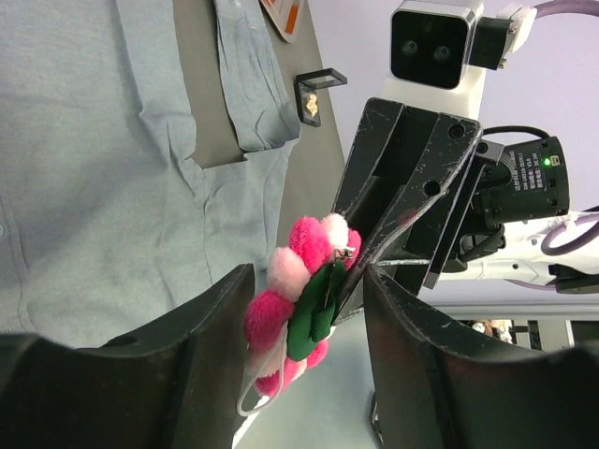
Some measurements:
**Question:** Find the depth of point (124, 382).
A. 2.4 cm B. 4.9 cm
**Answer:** B

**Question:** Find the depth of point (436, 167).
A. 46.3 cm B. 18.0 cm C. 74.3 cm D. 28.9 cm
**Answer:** B

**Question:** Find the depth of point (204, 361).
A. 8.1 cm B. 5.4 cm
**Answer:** A

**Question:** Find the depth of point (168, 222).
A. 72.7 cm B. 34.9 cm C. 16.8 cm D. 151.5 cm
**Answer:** B

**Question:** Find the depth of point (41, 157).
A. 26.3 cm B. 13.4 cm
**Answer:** A

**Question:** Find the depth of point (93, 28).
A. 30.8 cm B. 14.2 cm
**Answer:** A

